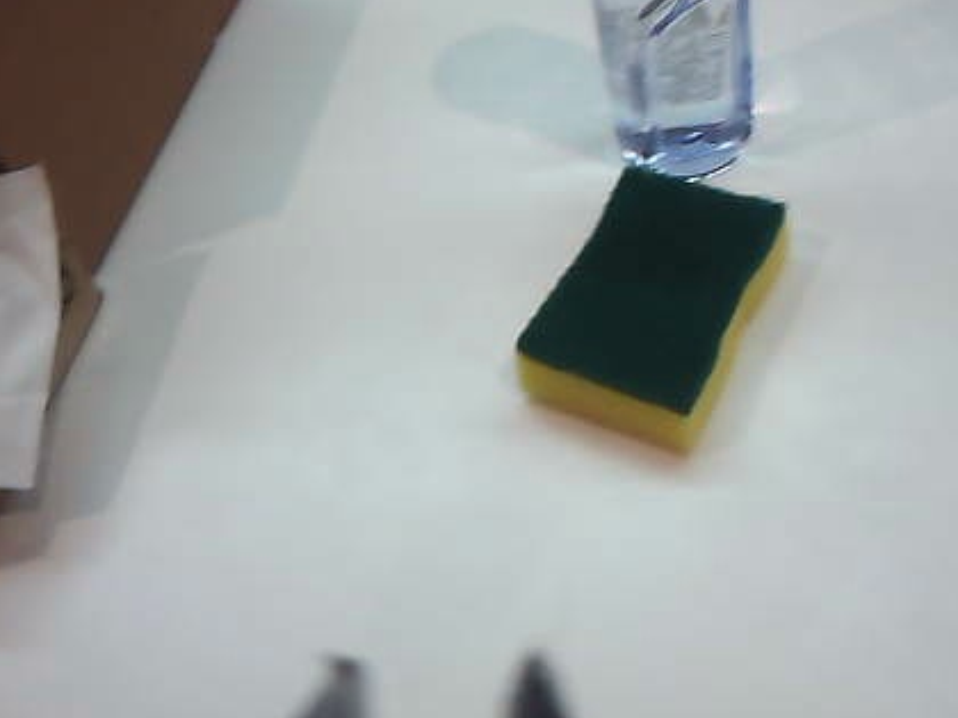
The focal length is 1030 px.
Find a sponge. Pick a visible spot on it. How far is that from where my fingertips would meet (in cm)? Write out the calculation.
Where the fingertips would meet: at (445, 664), depth ~ 9.6 cm
Sponge: at (658, 290), depth ~ 38.7 cm
Ahead = object depth - fingertip depth = 38.7 - 9.6 = 29.1 cm
Right of the fingertips ~ 5.2 cm
Down from the fingertips ~ -2.6 cm
Total distance = sqrt(ahead**2 + right**2 + down**2) = sqrt(29.1**2 + 5.2**2 + (-2.6)**2) = 29.7 cm
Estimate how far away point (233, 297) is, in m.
0.454
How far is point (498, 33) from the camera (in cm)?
54.8
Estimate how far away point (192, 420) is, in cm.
41.4
